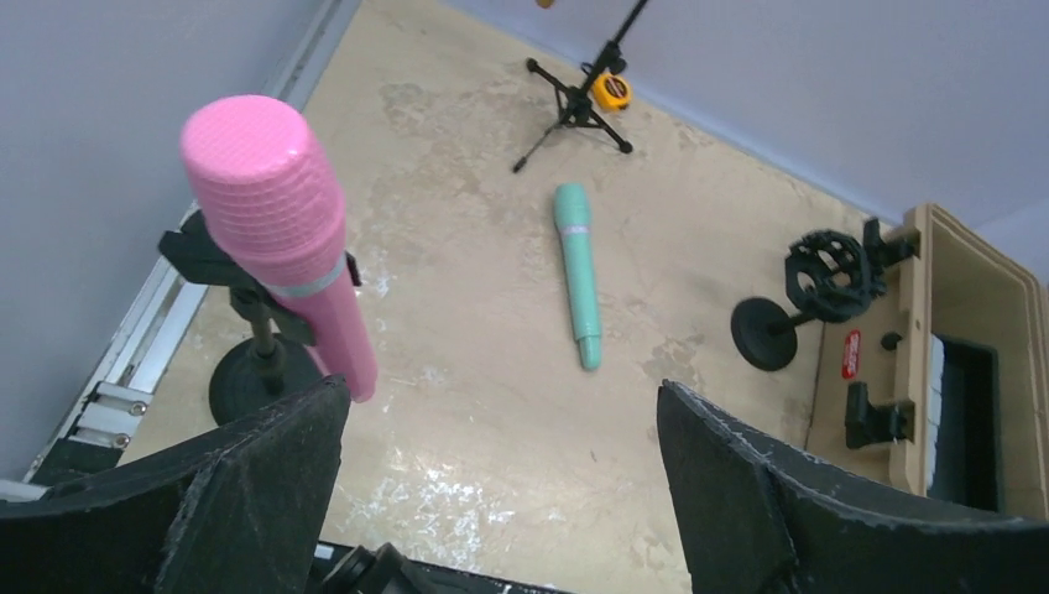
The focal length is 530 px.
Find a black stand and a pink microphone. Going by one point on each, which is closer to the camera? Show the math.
Black stand: at (843, 265), depth ~ 60.7 cm
Pink microphone: at (260, 172), depth ~ 15.2 cm
Depths: 15.2 < 60.7
Closer to the camera: pink microphone
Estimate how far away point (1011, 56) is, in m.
0.702
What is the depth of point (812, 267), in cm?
61.8
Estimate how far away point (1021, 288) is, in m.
0.763
